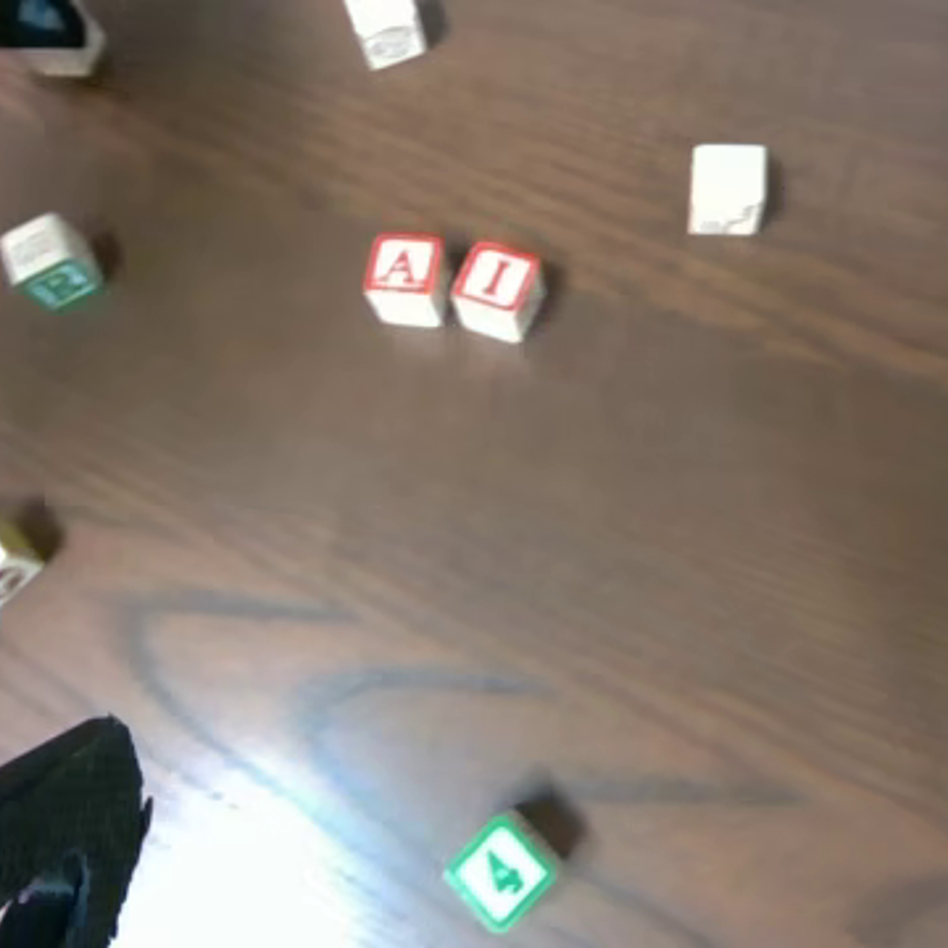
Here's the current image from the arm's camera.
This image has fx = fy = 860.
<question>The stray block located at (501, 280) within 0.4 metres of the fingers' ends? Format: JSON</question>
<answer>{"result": true}</answer>
